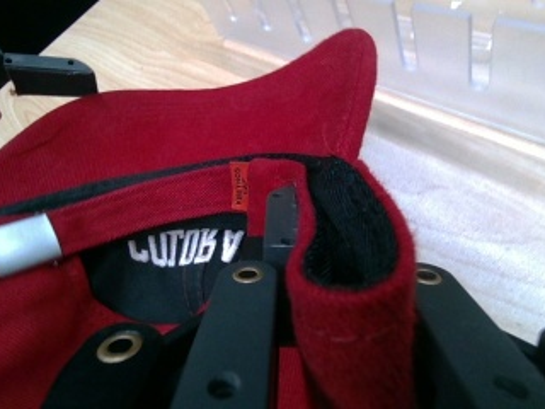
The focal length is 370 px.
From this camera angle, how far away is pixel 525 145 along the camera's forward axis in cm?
18.7

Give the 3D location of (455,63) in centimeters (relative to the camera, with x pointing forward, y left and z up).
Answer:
(18.1, -9.2, 7.0)

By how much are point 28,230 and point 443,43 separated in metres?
0.206

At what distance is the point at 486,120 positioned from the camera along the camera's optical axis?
0.198 m

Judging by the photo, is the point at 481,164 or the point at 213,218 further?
the point at 481,164

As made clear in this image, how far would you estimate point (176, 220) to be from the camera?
0.162 metres

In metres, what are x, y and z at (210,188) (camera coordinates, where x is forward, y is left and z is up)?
(0.153, 0.025, 0.007)

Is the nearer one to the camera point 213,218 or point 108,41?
point 213,218

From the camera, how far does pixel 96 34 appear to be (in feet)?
1.357

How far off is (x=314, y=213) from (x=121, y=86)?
1.044 feet

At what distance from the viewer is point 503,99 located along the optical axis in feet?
0.585

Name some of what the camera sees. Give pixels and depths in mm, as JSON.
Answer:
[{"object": "silver buckle", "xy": [21, 244], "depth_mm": 155}]

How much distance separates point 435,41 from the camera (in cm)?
17.8

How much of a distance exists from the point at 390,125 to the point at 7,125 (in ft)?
1.244

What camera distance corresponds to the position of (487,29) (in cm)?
15.5

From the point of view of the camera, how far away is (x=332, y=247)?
0.081 m

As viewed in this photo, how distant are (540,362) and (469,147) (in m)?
0.162
